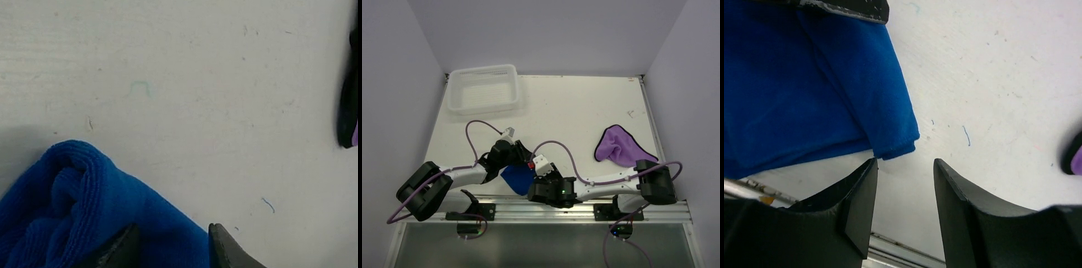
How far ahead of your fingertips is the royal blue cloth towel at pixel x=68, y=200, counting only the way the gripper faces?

5 mm.

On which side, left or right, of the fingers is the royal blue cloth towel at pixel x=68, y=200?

Left.

